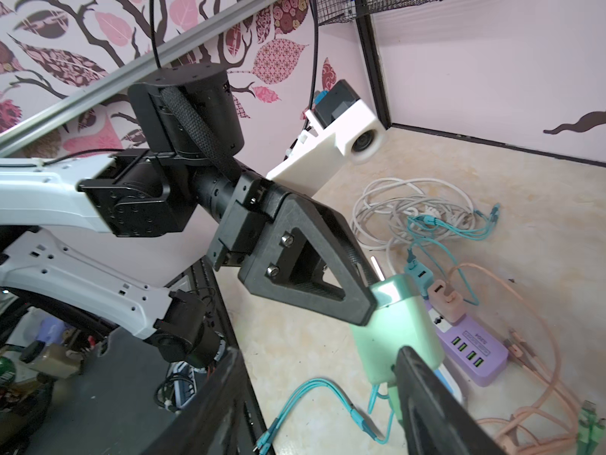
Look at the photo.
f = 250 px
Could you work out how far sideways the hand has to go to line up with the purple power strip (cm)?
Roughly 19.3cm to the right.

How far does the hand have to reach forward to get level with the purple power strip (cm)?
Around 16.6cm forward.

